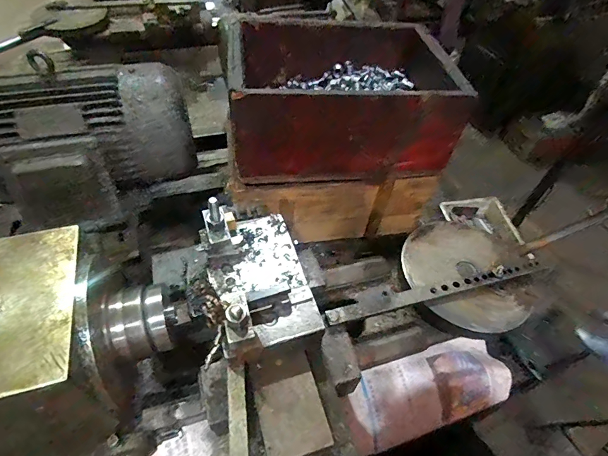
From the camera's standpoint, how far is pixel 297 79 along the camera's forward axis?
716 millimetres

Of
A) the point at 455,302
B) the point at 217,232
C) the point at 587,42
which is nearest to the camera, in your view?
the point at 217,232

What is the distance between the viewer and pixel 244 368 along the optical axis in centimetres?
40.8

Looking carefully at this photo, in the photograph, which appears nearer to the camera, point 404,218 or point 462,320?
point 462,320

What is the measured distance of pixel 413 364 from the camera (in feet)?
1.83

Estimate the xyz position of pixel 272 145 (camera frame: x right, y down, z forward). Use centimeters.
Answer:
(-4.7, -12.3, 56.3)

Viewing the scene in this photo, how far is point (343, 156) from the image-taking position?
58.5 centimetres

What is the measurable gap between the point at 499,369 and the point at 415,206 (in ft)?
0.99

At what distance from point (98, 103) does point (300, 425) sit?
0.51 metres

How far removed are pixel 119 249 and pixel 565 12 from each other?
818mm

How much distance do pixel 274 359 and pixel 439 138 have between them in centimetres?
41.2

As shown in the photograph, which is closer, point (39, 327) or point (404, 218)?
point (39, 327)

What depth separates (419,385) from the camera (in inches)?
21.58

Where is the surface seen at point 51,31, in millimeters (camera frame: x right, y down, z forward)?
(-688, -537, 1026)

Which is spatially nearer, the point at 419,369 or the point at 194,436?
the point at 194,436

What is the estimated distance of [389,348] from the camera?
1.598 feet

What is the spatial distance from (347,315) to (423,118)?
0.994ft

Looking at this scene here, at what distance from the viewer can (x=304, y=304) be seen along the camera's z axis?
436mm

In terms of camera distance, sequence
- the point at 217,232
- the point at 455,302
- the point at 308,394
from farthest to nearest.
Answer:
the point at 455,302
the point at 217,232
the point at 308,394

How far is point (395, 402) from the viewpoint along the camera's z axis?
0.54m

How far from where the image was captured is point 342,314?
47.8 cm

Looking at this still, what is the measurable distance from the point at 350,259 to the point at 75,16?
3.362ft

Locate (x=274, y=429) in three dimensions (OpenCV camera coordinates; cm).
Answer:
(-3.0, 20.7, 38.8)
